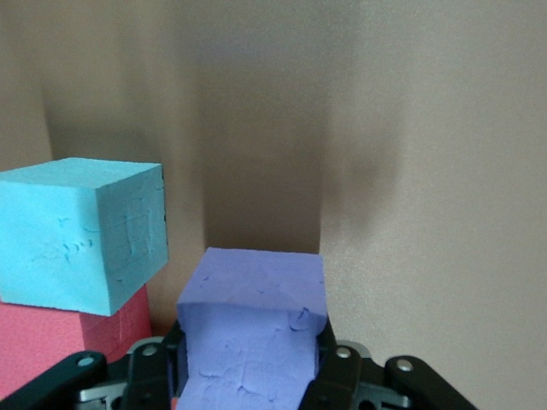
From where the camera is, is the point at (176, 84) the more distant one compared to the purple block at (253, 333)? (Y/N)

Y

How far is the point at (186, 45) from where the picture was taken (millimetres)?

168 mm

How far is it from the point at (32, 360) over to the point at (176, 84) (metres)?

0.157 m

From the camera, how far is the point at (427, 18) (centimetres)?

15.0 cm

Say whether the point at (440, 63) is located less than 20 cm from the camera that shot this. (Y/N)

Y

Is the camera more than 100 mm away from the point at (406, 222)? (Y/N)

Y

